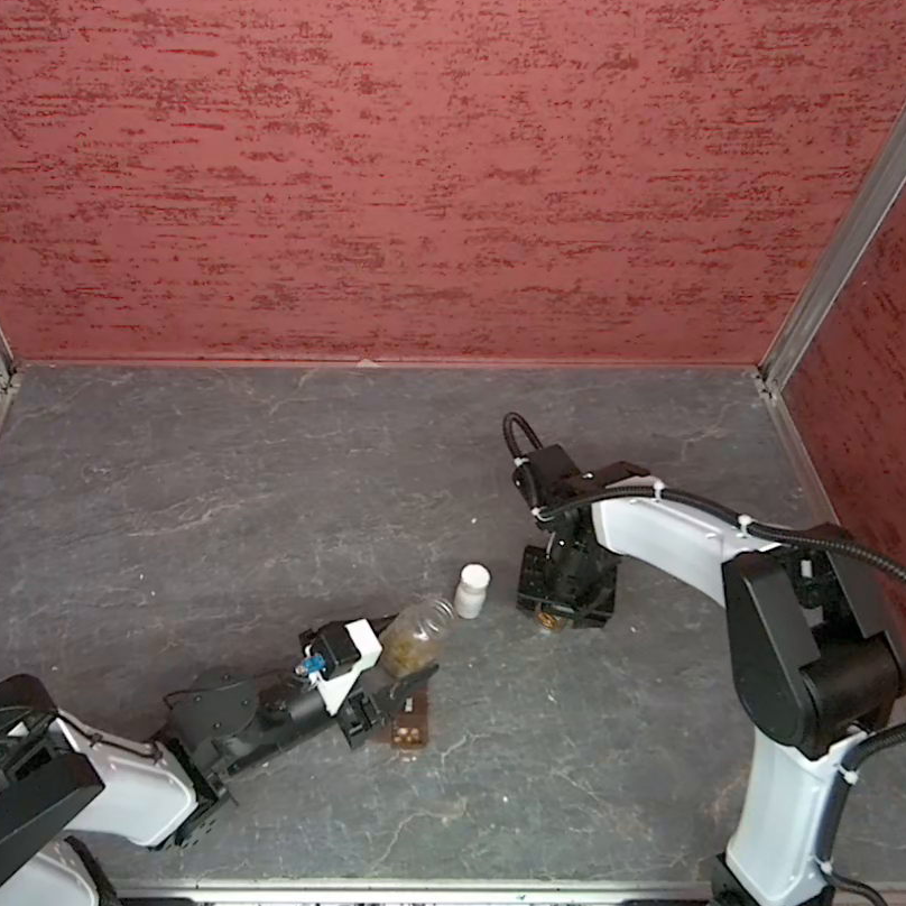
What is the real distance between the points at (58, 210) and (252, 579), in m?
0.544
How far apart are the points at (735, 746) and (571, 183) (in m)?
0.686
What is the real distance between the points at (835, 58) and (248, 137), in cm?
67.0
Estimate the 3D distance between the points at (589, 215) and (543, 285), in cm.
12.1
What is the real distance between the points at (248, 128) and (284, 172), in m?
0.068
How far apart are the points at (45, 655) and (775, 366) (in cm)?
110.6
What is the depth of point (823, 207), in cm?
104.6
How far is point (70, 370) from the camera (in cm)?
124.1
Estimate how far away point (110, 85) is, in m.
0.929
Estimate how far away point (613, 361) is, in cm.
127.6
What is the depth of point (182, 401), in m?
1.200
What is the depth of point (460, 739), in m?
0.887
